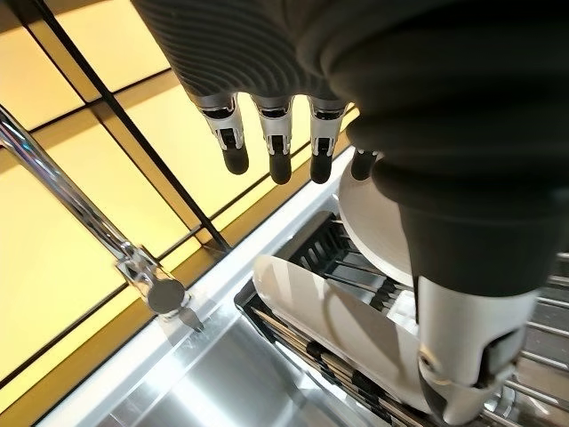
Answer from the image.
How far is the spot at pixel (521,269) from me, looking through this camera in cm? 5.6
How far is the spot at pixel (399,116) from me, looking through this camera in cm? 5.2
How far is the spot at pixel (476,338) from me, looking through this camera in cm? 7.2
